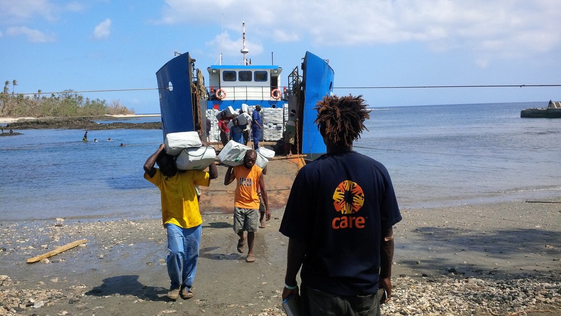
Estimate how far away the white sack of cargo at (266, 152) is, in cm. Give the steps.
Edge pixels: (258, 148), (274, 157)
Real size ≈ 26.3 cm
Size in the image = √((274 - 258)² + (157 - 148)²) = 18 px
Focal length ≈ 490 px
Depth = focal length × real size / size in the image = 490 × 26.3 / 18 = 715.9 cm
